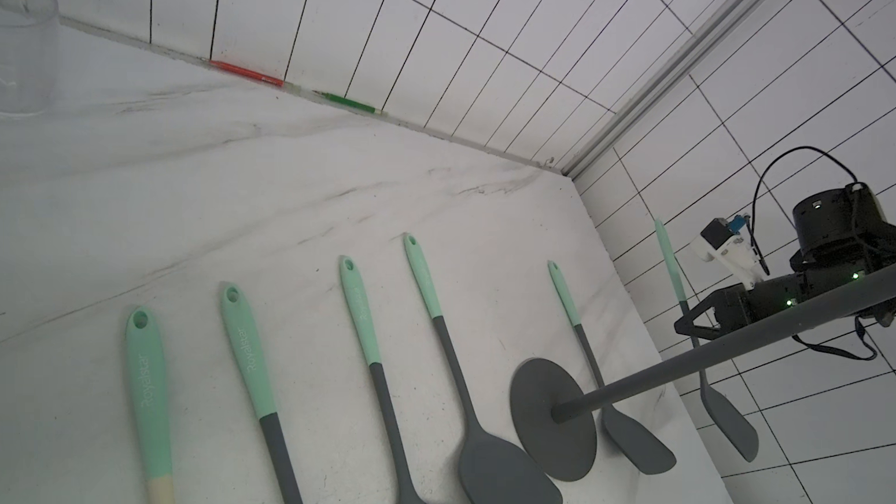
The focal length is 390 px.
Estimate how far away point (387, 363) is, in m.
0.377
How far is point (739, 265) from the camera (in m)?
0.483
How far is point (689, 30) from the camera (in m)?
0.655
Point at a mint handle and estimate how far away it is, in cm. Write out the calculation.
Position in the image: (142, 333)
Endpoints: (140, 307), (155, 477)
Size in the image = √((155 - 140)² + (477 - 307)²) = 171 px
True size ≈ 10.8 cm
Distance = focal length · true size / size in the image = 390 · 10.8 / 171 = 24.6 cm
